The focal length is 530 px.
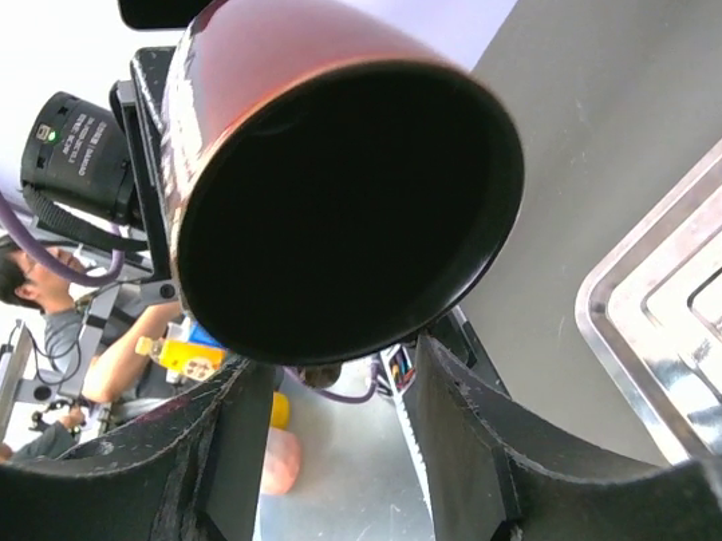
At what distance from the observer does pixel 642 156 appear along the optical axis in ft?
1.347

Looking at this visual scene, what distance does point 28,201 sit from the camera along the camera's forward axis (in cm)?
26.5

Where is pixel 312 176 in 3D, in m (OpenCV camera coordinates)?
(-0.013, -0.025, 0.137)

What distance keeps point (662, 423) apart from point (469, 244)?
0.280 m

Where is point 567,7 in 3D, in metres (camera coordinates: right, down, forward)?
(0.222, -0.283, 0.564)

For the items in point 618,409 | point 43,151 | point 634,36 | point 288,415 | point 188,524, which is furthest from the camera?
point 288,415

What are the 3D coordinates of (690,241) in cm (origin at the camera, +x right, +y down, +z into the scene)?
(22.2, -1.9, 35.1)

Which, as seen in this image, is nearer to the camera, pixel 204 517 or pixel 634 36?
pixel 204 517

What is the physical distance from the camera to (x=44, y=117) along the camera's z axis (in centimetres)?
25.3

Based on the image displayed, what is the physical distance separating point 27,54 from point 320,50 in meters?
0.735

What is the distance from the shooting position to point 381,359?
634mm

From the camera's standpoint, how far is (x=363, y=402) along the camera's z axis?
2.041 ft

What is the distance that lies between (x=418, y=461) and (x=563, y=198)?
11.09 inches

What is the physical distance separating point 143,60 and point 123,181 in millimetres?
91

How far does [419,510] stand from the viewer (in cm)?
48.1

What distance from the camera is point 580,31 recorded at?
529 millimetres

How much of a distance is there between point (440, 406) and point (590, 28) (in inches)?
20.87

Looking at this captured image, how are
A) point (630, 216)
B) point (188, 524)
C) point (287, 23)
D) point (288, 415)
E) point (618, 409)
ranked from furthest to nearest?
point (288, 415)
point (630, 216)
point (618, 409)
point (287, 23)
point (188, 524)

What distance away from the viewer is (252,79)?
0.078 meters

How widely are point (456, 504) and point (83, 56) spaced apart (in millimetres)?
736

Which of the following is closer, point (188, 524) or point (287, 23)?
point (188, 524)

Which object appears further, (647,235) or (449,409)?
(647,235)

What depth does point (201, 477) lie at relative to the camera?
0.076 metres
